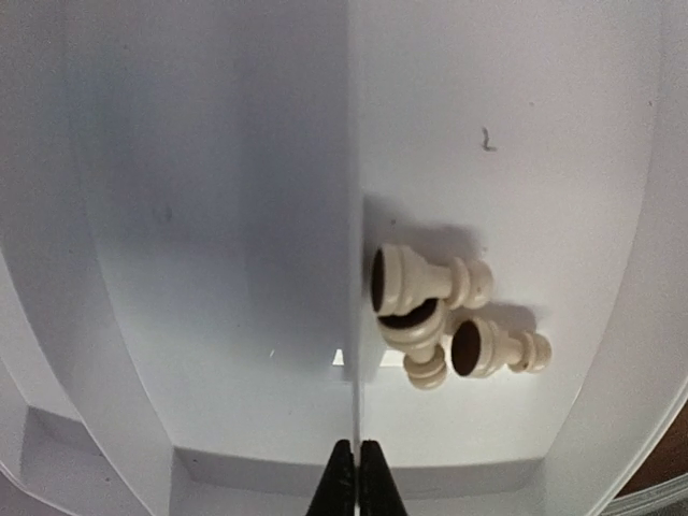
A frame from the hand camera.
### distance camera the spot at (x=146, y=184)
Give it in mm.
The depth is 80 mm.

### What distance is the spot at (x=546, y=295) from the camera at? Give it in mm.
Approximately 92 mm.

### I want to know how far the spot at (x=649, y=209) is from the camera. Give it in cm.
It's 7.8 cm away.

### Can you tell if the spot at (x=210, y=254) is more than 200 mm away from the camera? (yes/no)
No.

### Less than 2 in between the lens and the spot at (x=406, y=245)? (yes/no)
No.

